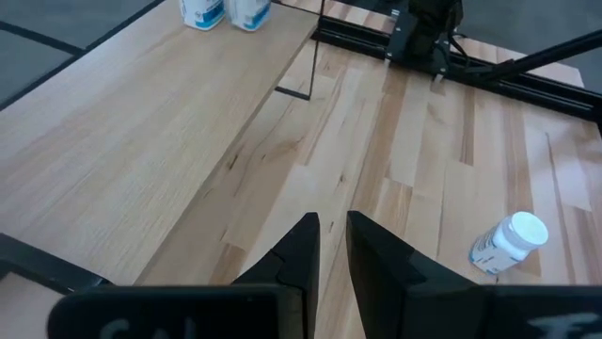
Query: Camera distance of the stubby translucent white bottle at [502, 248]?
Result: Looks like 34 cm.
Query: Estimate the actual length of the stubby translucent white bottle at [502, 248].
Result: Roughly 9 cm at its longest.
